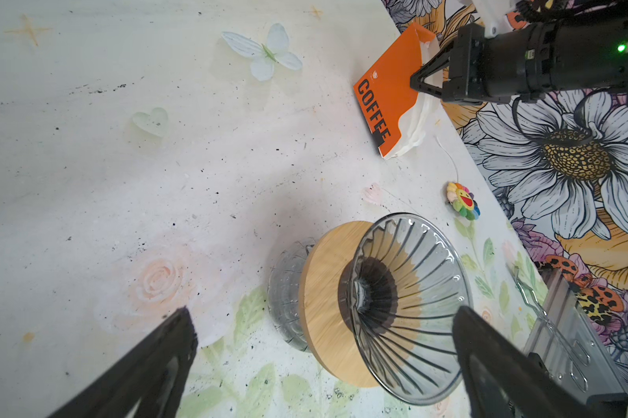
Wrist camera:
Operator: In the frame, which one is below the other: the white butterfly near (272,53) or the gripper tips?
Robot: The gripper tips
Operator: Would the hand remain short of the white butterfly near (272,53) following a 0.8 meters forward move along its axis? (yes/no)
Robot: no
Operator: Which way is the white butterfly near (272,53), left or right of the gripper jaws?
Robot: Left!
